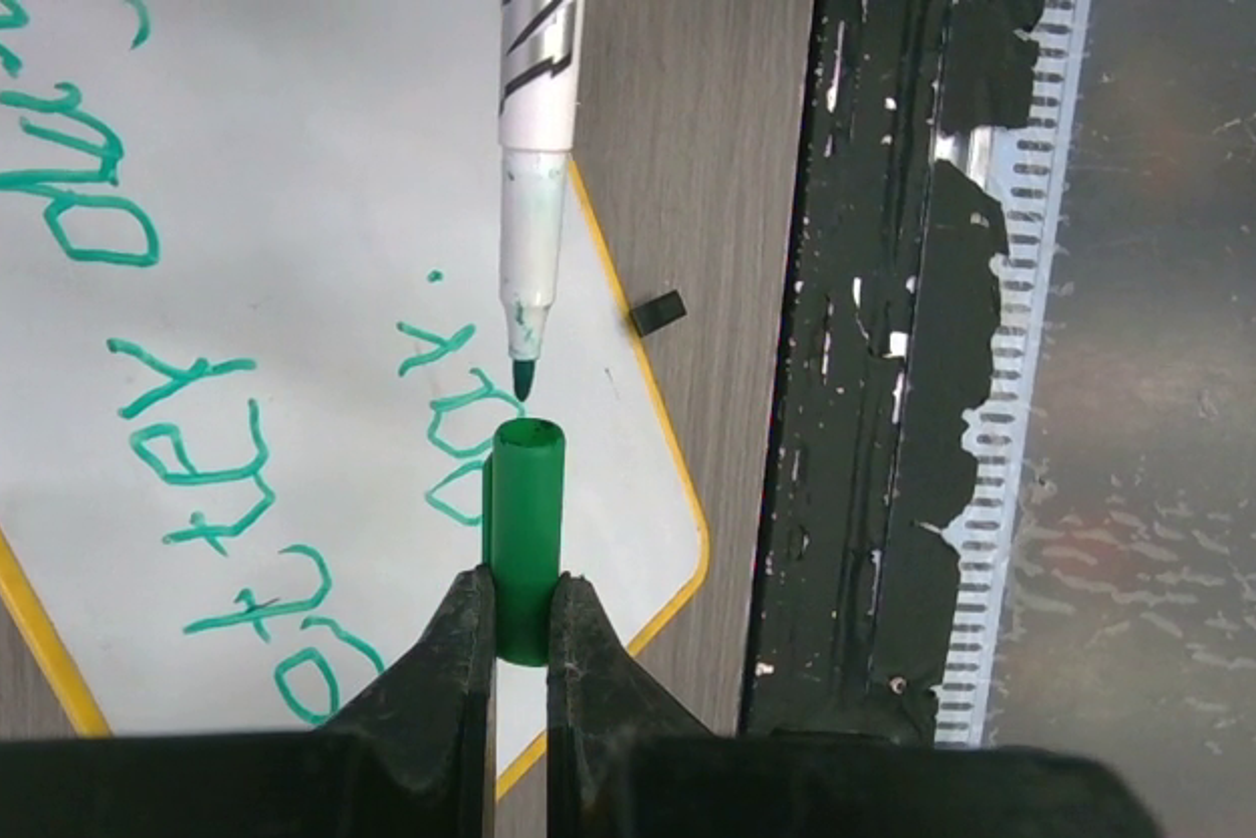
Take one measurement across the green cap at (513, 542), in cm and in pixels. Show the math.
Actual size ≈ 1.2 cm
Edges: (483, 542), (559, 542)
Size in the image = 559 - 483 = 76 px
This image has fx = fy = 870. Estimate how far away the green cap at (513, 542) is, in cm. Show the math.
Depth = focal length * actual size / size in the image = 870 * 1.2 / 76 = 13.7 cm
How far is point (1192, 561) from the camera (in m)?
0.45
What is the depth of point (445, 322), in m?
0.32
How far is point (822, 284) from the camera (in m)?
0.43
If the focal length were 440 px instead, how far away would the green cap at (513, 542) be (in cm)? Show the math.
Depth = focal length * actual size / size in the image = 440 * 1.2 / 76 = 6.9 cm
